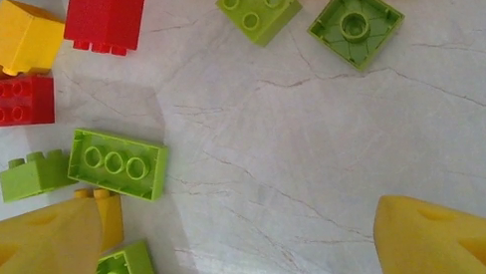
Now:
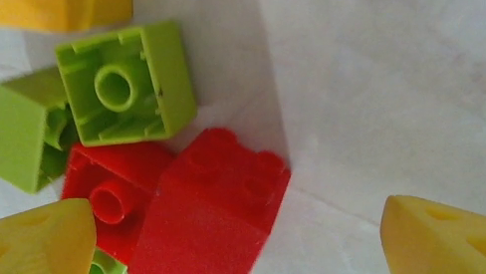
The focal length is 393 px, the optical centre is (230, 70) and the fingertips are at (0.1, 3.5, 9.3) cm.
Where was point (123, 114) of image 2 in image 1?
out of view
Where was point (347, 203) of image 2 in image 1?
out of view
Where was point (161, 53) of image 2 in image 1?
[136, 261]
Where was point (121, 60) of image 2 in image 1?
[117, 267]
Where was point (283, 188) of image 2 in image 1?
out of view
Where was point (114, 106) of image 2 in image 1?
out of view
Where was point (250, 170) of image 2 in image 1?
out of view
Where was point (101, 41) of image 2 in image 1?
[106, 258]
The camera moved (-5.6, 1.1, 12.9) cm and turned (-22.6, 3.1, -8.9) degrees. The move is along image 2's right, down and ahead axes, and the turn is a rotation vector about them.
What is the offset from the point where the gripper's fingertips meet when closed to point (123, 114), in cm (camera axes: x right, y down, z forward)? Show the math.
In image 1: out of view, so can't triangulate
Depth ≈ 12.3 cm
Right of the camera = (x − centre x) × depth ÷ focal length = (123 − 230) × 12.3 ÷ 393 = -3.3 cm
Down from the camera = (y − centre y) × depth ÷ focal length = (114 − 70) × 12.3 ÷ 393 = 1.4 cm
From the fingertips = (right, down, depth) − fingertips = (-3.3, 1.4, 12.3) − (0.1, 3.5, 9.3) = (-3.4, -2.1, 3.0) cm
Between the fingers? no
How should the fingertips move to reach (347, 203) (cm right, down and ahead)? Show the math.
In image 1: out of view, so can't triangulate
Depth ≈ 12.0 cm
Right of the camera = (x − centre x) × depth ÷ focal length = (347 − 230) × 12.0 ÷ 393 = 3.6 cm
Down from the camera = (y − centre y) × depth ÷ focal length = (203 − 70) × 12.0 ÷ 393 = 4.1 cm
From the fingertips = (right, down, depth) − fingertips = (3.6, 4.1, 12.0) − (0.1, 3.5, 9.3) = (3.5, 0.6, 2.7) cm
Between the fingers? no
